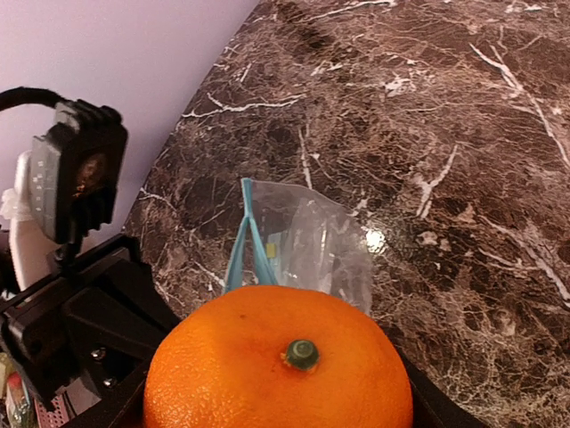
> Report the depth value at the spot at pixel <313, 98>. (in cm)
~34.0 centimetres
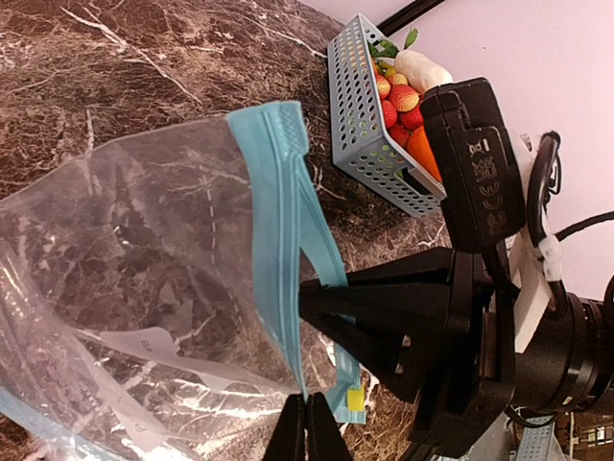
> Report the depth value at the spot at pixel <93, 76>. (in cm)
~20.6 centimetres
